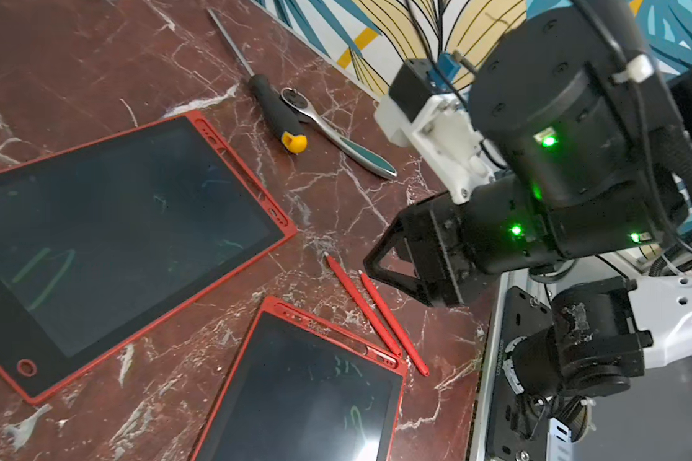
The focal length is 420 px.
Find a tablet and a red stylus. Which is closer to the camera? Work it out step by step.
Tablet: pixel (67, 250), depth ≈ 29.2 cm
Red stylus: pixel (377, 298), depth ≈ 41.4 cm
Compare the depths: 29.2 < 41.4
Answer: tablet
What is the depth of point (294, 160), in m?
0.434
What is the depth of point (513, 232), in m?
0.251
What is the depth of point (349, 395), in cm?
35.7
